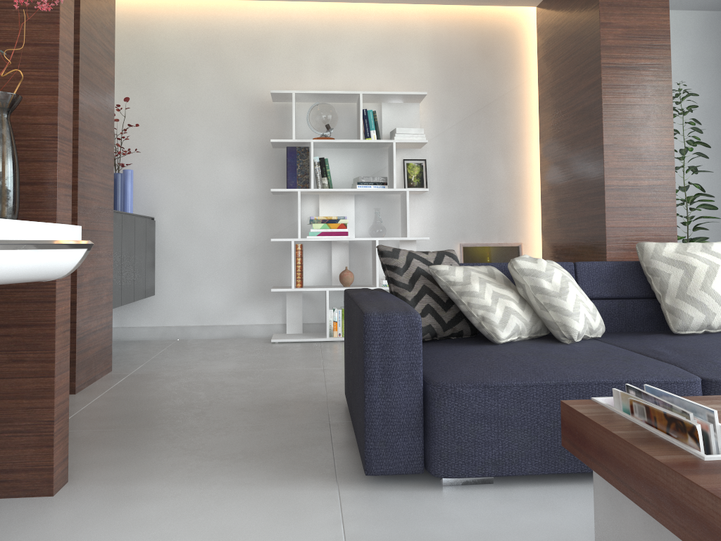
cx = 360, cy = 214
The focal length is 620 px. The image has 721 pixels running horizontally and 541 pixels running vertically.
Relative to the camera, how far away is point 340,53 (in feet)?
16.0

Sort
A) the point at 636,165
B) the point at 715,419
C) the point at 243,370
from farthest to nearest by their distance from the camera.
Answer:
the point at 636,165, the point at 243,370, the point at 715,419

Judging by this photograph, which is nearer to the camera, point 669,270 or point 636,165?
point 669,270

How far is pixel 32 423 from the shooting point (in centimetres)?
174

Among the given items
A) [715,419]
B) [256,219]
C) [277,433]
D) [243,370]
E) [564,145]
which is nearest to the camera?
[715,419]

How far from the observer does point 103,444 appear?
2.20 meters

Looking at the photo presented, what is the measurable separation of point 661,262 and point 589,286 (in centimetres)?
31

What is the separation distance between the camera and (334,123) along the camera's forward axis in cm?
458

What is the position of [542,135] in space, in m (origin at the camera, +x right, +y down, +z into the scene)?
(1.40, -0.61, 4.79)

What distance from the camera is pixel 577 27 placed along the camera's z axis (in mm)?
4163

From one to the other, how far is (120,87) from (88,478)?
3.50m

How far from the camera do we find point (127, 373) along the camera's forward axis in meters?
3.42

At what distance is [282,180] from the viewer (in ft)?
15.7

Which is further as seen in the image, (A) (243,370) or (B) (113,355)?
(B) (113,355)

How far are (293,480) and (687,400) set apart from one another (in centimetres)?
116

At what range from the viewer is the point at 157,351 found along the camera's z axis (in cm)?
412

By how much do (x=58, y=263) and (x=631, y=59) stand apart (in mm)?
3584

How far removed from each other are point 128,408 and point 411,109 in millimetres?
3079

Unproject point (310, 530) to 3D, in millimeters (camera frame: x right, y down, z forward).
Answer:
(-122, 768, 1513)

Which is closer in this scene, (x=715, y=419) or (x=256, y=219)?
(x=715, y=419)

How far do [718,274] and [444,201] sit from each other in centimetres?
249

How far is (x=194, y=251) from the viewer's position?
471 cm

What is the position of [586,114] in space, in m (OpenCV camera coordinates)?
(1.46, -0.65, 4.03)
